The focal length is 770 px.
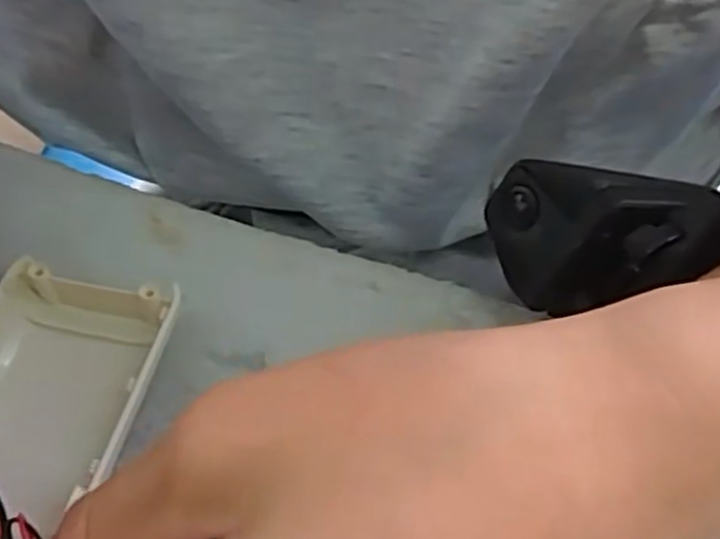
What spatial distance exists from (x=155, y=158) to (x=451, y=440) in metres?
0.227

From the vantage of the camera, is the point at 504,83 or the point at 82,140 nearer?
the point at 504,83

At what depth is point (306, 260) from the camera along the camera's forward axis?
0.208m

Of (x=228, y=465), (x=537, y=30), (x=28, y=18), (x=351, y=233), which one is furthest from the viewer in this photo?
(x=28, y=18)

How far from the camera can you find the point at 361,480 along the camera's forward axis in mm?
102

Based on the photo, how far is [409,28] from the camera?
226mm

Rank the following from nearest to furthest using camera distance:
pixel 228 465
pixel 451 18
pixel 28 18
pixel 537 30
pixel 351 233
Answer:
1. pixel 228 465
2. pixel 537 30
3. pixel 451 18
4. pixel 351 233
5. pixel 28 18

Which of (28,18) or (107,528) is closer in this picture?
(107,528)

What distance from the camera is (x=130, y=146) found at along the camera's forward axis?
304 millimetres

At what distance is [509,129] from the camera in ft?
0.745

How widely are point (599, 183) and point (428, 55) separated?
0.258 ft

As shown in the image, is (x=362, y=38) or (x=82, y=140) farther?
(x=82, y=140)

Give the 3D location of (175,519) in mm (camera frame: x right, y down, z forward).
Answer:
(-28, 38, 114)

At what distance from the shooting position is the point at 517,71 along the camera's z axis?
206 millimetres

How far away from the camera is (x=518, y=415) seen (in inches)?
4.22

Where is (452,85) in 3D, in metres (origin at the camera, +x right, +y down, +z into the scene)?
(0.026, -0.050, 0.222)

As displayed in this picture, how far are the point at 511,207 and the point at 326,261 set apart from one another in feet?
0.171

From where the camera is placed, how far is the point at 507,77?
209mm

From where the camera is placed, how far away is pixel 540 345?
11.4 centimetres

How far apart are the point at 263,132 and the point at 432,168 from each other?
0.179 ft

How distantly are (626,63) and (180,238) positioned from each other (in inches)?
5.18

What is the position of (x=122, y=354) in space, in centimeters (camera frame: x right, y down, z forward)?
(-5.7, 2.1, 18.7)

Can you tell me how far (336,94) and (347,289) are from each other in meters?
0.070
